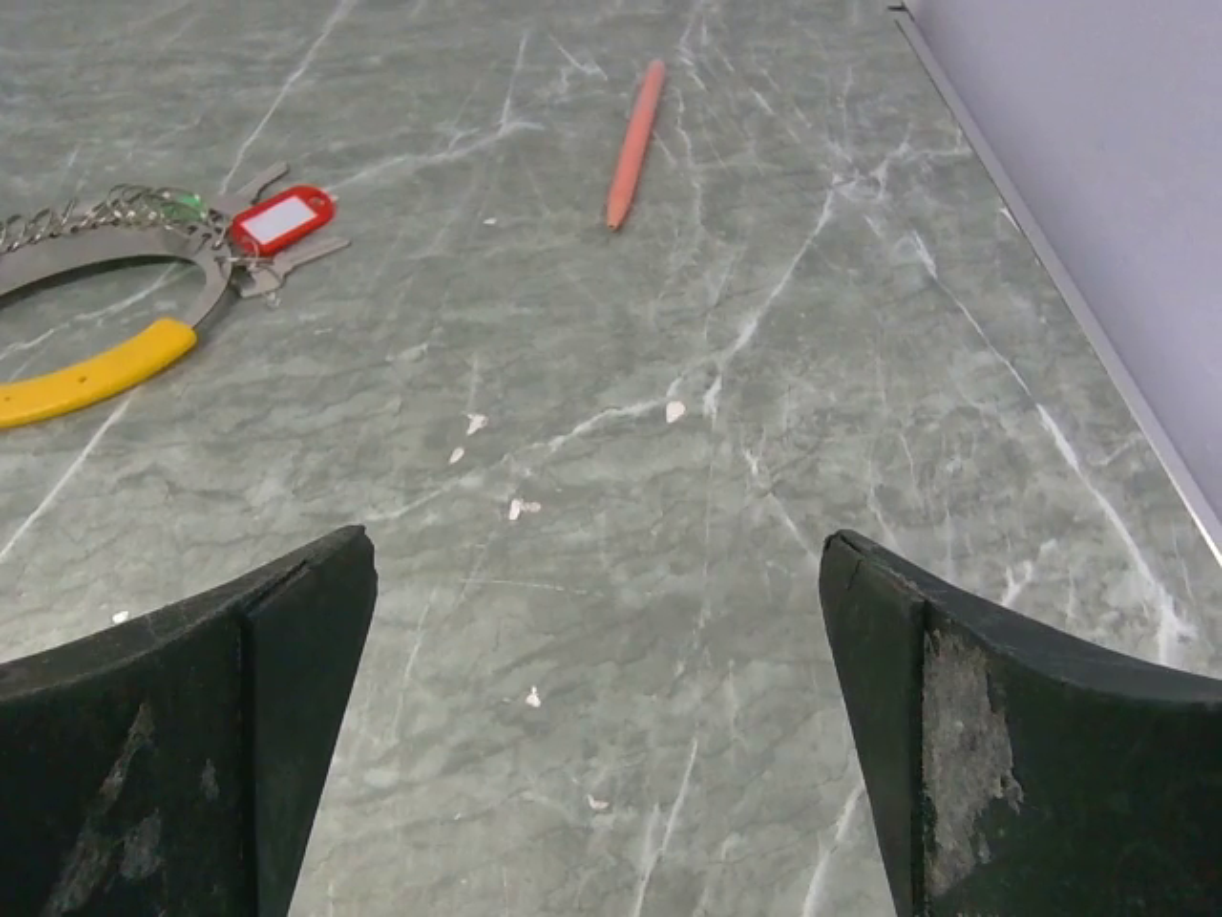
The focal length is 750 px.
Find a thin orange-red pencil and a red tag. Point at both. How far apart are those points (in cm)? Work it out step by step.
Thin orange-red pencil: pixel (625, 180), depth ≈ 36.3 cm
Red tag: pixel (287, 218), depth ≈ 33.4 cm
Gap in the image plane ≈ 15.4 cm
Depth gap = 36.3 − 33.4 = 2.9 cm
Total distance = √(gap in the image plane² + depth gap²) = √(15.4² + 2.9²) = 15.7 cm
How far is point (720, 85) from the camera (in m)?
0.429
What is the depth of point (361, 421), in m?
0.285
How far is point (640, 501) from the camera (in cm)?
27.5
